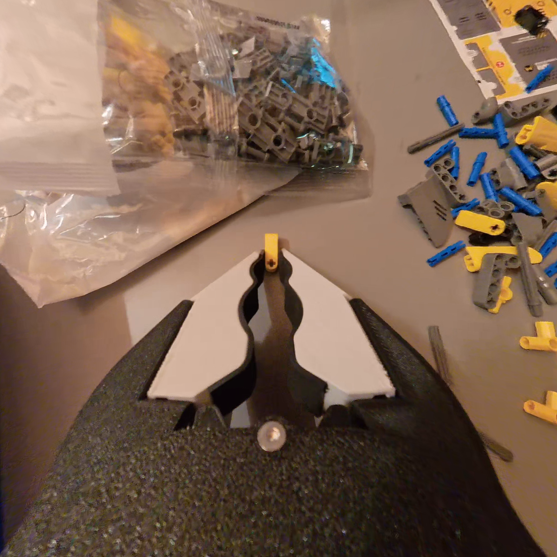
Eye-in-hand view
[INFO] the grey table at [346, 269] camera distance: 0.156 m
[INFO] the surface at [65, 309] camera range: 0.151 m
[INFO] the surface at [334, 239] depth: 0.160 m
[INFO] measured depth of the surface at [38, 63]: 0.096 m
